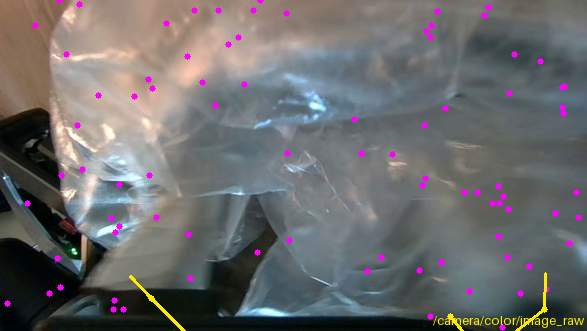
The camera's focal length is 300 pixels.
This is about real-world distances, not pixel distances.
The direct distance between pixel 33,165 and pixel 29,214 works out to 0.25 m.
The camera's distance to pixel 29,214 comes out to 0.55 m.
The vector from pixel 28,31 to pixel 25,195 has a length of 0.37 m.
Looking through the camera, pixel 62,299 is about 0.43 m away.
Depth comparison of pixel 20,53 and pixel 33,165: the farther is pixel 20,53.
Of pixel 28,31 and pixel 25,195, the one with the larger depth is pixel 28,31.
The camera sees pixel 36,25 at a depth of 0.60 m.
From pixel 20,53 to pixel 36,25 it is 0.18 m.
